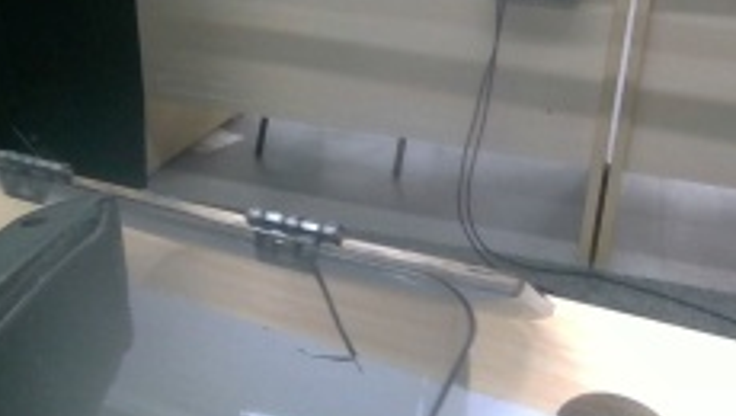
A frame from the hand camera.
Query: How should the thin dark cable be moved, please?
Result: Lift it gently, without tugging or snagging it.
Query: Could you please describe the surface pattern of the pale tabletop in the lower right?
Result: It has a light, wood-like look with faint streaks of grain.
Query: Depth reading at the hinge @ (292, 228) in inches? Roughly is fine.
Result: 8
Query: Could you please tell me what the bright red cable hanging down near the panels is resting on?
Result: The hanging cable is dark, not red.
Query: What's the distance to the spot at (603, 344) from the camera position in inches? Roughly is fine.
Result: 13
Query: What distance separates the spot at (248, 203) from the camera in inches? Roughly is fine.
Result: 71
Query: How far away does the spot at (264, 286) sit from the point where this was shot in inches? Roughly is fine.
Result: 9
